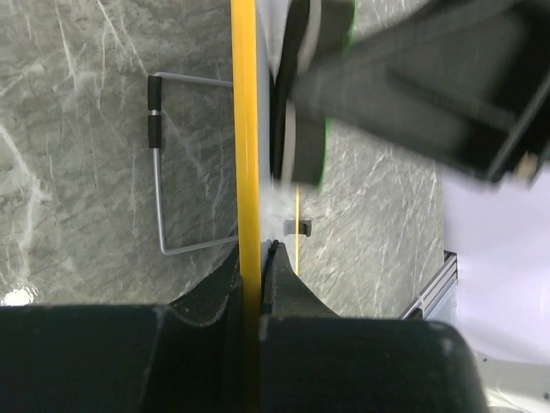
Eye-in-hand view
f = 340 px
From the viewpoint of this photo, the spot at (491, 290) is 0.77 m away.
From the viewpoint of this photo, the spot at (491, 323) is 0.80 m away.
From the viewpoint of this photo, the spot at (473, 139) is 0.13 m away.
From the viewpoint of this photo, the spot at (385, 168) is 0.53 m away.
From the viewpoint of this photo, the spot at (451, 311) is 0.82 m away.
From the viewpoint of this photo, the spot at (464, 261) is 0.79 m away.
